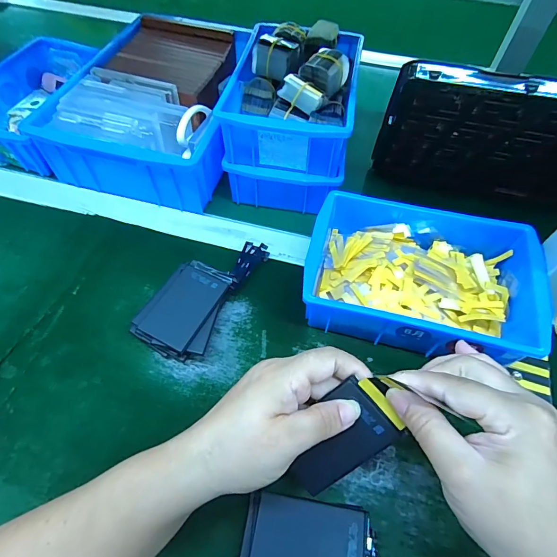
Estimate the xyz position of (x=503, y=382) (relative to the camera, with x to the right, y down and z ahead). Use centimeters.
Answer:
(12.3, 5.7, 20.2)

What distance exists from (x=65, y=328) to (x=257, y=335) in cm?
18.4

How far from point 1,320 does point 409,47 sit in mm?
886

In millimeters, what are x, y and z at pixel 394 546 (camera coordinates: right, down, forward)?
(84, 193, 267)

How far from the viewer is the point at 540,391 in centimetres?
33.6

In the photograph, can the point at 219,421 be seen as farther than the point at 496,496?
Yes

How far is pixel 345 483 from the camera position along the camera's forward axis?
0.946 feet

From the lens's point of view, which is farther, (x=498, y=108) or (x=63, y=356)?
(x=63, y=356)

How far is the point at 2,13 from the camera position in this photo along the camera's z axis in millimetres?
744

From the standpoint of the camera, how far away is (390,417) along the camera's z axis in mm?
229

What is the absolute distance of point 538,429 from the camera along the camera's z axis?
174 mm

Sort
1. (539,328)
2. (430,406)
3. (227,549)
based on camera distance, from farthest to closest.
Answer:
(539,328) → (227,549) → (430,406)

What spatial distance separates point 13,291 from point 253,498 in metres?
0.308

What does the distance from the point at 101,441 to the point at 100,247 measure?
0.205m

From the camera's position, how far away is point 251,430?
198 millimetres

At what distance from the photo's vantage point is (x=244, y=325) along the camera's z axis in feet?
1.187

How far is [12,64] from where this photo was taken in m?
0.507

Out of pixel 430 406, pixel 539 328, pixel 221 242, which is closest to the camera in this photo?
pixel 430 406

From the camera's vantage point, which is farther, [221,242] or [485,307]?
[221,242]

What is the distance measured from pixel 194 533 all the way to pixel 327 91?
0.411m

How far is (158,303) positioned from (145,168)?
0.517 feet

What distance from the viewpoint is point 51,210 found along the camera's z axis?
44.1 cm

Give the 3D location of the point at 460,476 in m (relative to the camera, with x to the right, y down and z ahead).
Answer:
(0.089, 0.097, 0.181)
